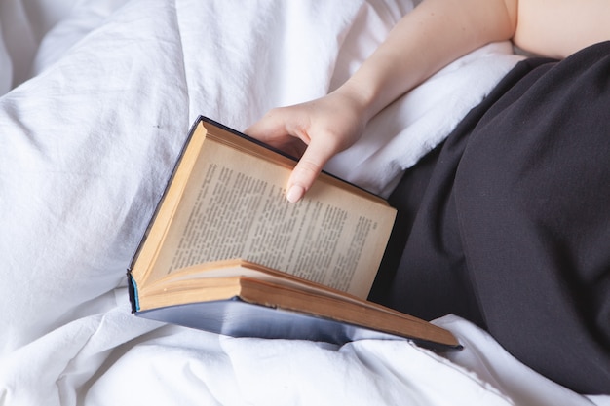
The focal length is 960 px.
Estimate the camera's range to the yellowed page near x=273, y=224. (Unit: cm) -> 84.5 centimetres
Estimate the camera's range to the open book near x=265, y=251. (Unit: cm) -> 84.7 centimetres
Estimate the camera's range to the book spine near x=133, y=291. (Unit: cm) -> 81.4 centimetres
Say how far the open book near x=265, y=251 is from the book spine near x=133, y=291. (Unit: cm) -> 12.0 centimetres
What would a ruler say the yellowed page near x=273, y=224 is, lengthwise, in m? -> 0.184 metres
